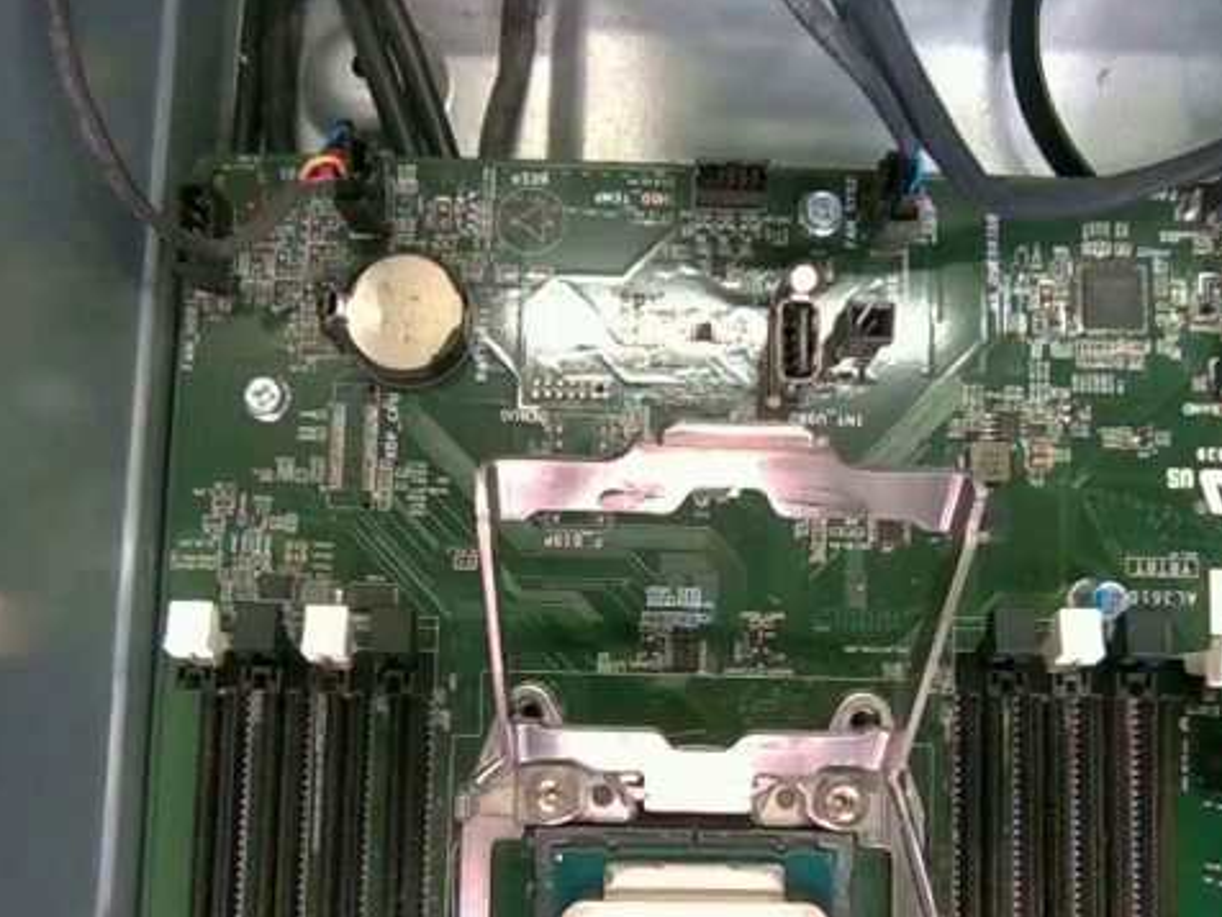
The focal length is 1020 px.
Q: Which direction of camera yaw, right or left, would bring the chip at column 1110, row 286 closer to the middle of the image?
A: right
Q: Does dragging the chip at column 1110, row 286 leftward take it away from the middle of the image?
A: no
